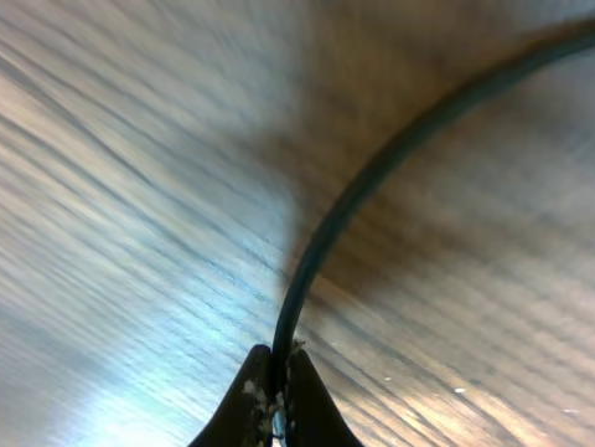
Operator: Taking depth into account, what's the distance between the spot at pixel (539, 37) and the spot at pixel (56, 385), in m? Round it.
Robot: 0.16
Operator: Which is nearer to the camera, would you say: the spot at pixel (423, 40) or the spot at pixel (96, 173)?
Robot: spot at pixel (423, 40)
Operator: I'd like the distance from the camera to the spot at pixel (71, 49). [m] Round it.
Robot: 0.08
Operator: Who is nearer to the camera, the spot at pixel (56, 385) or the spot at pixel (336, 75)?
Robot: spot at pixel (336, 75)
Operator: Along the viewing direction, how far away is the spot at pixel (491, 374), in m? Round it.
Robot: 0.10
